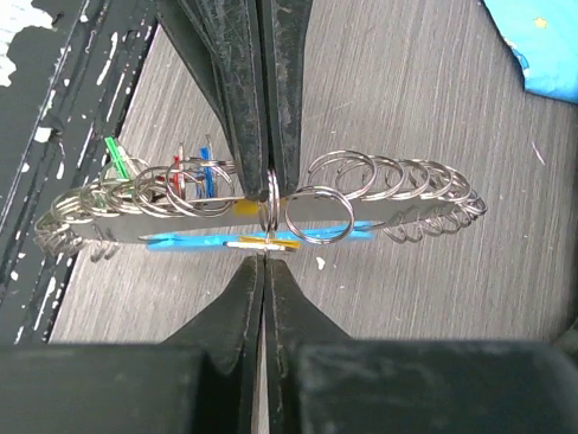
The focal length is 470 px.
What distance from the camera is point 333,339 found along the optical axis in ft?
0.274

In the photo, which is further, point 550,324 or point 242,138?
point 550,324

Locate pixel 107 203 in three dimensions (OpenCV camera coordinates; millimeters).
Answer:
(-58, -4, 146)

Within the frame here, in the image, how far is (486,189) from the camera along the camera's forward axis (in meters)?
0.436

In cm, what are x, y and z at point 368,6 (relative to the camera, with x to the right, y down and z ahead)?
(7.6, -20.0, 44.3)

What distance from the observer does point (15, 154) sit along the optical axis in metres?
0.360

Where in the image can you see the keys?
[177, 174]

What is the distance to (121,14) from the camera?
39.4 centimetres

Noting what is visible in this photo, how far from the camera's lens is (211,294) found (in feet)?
1.233

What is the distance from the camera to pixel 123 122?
0.382 m

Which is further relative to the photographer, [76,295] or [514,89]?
[514,89]

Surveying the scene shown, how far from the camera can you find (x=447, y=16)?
17.99 inches

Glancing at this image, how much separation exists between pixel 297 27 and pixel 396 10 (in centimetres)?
38.4

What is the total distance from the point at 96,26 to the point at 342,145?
0.775 ft

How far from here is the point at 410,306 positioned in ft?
1.331

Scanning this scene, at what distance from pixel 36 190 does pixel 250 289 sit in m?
0.316

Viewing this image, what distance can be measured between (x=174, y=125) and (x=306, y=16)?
0.979ft
